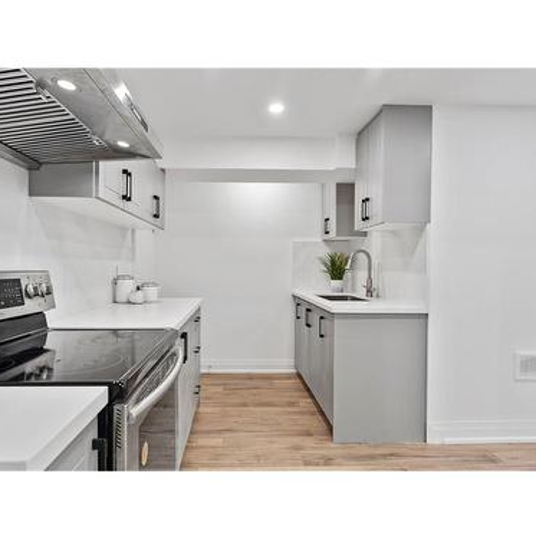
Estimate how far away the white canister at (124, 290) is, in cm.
303.3
